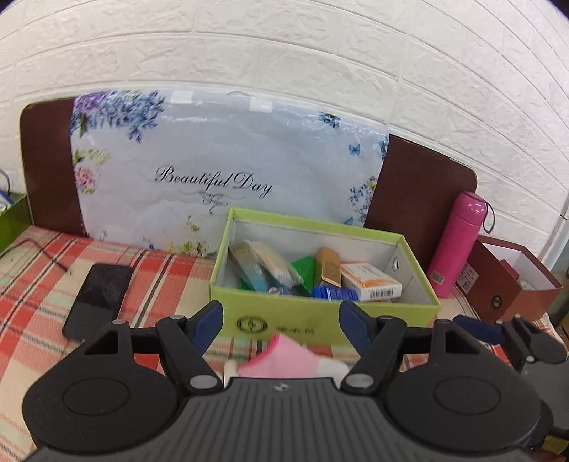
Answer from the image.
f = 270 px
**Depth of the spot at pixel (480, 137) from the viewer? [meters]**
0.351 m

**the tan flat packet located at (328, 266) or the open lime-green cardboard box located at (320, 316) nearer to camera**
the open lime-green cardboard box

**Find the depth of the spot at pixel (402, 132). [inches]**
13.9 in

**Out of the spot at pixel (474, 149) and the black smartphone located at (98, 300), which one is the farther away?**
the spot at pixel (474, 149)

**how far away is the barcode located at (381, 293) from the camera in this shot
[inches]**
12.8 in

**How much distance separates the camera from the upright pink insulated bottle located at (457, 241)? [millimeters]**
382 mm

